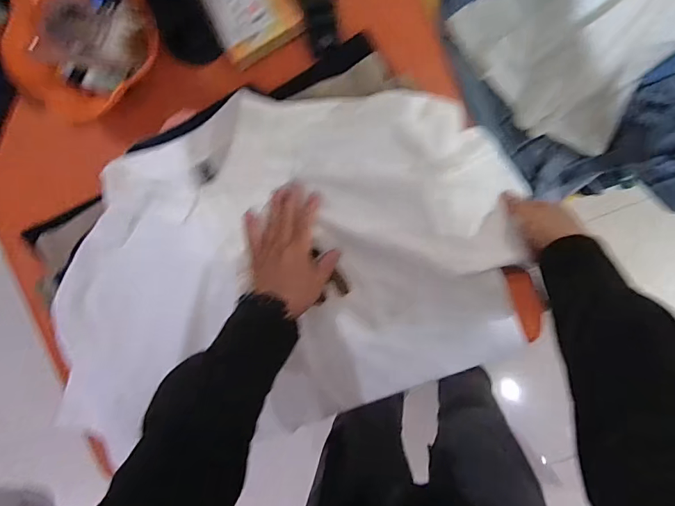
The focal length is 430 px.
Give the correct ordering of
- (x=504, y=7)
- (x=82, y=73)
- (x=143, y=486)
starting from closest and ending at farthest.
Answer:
(x=143, y=486), (x=82, y=73), (x=504, y=7)

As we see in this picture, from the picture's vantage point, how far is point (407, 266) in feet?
1.661

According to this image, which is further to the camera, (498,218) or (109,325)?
(109,325)

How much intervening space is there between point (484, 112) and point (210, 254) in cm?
49.7

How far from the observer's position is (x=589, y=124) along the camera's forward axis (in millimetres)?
636

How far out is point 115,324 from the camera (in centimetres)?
57.3

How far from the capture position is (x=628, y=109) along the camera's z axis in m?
0.579

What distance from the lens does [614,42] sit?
54.0cm

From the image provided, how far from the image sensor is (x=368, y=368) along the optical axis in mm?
550

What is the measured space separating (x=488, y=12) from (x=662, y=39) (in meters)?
0.248

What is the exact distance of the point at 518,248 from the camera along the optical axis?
1.650 ft

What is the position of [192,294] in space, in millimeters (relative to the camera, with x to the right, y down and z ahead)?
(-180, 52, 542)

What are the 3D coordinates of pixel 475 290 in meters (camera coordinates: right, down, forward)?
(0.159, 0.043, 0.494)

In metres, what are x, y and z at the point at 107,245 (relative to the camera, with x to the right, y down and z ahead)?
(-0.290, -0.009, 0.548)

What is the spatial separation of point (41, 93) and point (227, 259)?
1.119 ft

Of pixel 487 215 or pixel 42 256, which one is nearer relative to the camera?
pixel 487 215

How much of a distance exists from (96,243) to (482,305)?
480 mm

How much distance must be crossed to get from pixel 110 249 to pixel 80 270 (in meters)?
0.050

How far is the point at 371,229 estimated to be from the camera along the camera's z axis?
1.668ft

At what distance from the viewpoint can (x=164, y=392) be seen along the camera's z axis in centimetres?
40.7

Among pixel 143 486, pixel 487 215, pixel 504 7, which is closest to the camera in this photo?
pixel 143 486

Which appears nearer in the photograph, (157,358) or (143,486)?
(143,486)

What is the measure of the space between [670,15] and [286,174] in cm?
47.0
